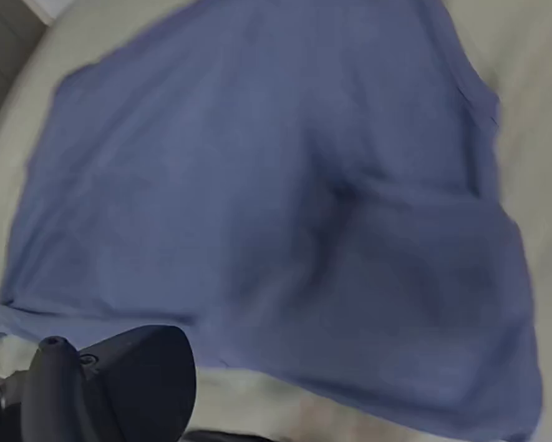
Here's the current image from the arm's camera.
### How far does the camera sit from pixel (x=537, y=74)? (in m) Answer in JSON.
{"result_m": 0.201}

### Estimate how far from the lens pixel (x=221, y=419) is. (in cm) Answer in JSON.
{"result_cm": 23.5}

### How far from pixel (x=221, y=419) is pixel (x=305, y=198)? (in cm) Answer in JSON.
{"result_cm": 17.3}

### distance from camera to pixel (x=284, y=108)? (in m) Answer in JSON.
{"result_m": 0.295}

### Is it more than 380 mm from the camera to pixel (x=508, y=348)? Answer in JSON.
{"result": false}

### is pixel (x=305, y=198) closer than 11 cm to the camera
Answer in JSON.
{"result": false}

